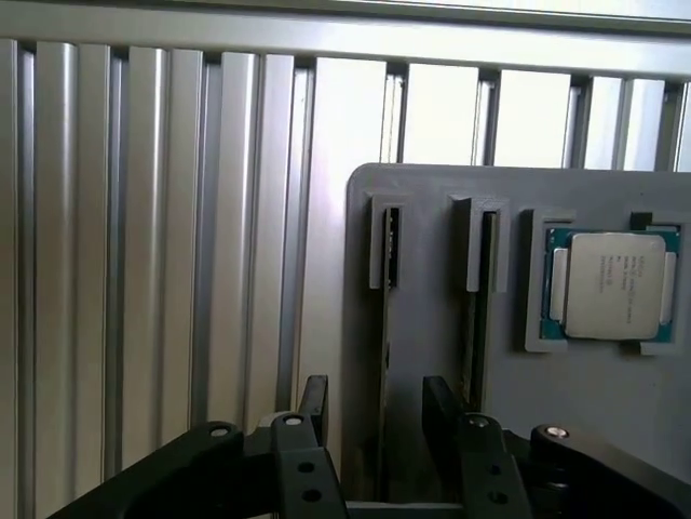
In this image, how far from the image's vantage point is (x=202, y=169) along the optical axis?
187mm

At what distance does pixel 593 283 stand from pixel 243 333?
0.15 m

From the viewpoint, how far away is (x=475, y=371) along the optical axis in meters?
0.17

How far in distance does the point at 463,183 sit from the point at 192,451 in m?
0.14

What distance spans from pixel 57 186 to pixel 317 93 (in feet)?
0.40

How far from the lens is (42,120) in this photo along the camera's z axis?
0.18 metres

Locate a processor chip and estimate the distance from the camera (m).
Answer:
(610, 282), 0.166 m

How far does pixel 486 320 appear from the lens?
157 millimetres

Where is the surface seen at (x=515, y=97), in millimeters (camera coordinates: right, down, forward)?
(74, -72, 182)

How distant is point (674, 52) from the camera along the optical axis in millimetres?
181

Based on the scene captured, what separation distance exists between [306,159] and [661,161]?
0.513 feet

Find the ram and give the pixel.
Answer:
[387,324]

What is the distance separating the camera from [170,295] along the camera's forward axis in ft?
0.62

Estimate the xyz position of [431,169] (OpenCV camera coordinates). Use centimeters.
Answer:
(3.6, -4.0, 17.9)

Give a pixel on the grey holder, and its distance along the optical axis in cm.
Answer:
[433,207], 17.9 cm

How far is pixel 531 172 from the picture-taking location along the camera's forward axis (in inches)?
7.02

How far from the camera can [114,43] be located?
7.17 inches
